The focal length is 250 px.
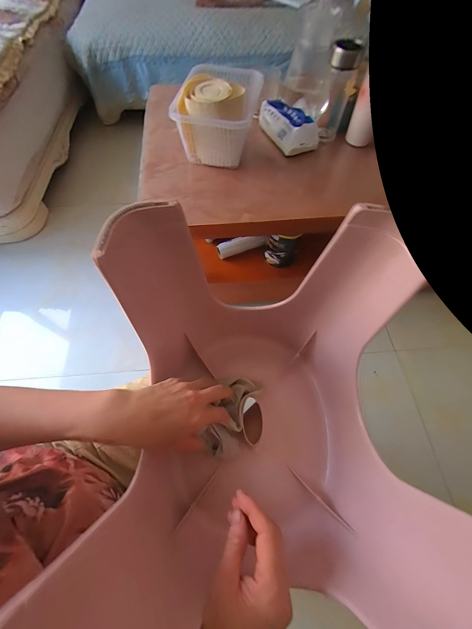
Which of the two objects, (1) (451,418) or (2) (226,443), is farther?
(1) (451,418)

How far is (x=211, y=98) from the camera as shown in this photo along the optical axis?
49.3 centimetres

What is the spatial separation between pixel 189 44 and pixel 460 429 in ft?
6.188

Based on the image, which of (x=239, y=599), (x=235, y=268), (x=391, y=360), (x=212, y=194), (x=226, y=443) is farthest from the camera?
(x=391, y=360)

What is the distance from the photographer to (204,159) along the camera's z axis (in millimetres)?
597

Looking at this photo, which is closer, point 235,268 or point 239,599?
point 239,599

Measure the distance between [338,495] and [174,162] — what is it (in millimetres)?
729

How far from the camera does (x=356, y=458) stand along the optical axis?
1.067ft

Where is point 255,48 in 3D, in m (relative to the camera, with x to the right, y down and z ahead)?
(0.091, -1.268, 1.184)

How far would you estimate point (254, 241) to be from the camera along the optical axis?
2.611 ft

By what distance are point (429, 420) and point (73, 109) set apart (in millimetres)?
2093

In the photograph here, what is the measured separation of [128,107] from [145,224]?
1.598 meters

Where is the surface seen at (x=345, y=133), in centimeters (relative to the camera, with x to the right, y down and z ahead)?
(28.8, -48.0, 65.7)

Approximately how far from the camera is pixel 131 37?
1093 millimetres

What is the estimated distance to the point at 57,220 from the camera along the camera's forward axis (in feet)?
3.737

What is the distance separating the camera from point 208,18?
3.692 ft

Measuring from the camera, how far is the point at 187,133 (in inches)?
20.96

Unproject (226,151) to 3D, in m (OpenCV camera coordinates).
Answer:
(-0.021, -0.367, 0.559)

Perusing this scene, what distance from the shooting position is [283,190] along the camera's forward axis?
0.595 meters

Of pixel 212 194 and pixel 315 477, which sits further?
pixel 212 194

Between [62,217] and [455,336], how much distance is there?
1646mm

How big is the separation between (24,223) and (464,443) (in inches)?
68.95

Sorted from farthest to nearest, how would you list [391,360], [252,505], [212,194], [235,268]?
[391,360] > [235,268] > [212,194] > [252,505]
